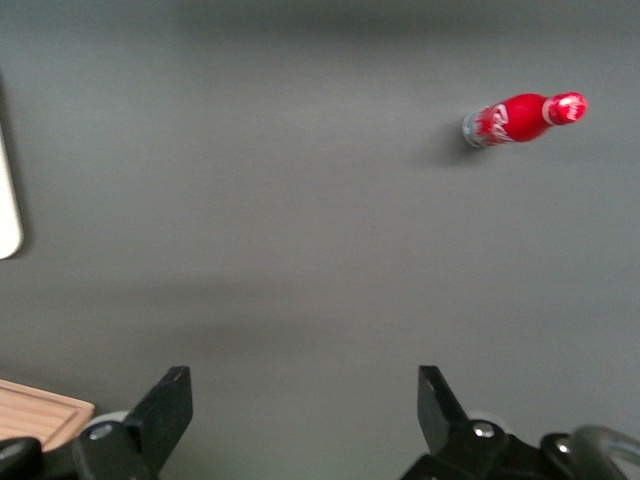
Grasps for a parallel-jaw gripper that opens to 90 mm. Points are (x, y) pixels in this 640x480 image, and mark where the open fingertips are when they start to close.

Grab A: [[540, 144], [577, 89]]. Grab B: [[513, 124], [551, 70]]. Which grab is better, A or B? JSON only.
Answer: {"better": "A", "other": "slips"}

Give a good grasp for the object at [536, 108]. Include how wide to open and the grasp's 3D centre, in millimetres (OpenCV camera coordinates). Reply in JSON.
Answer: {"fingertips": [[533, 83], [565, 141]], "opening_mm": 66, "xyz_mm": [222, -126, 376]}

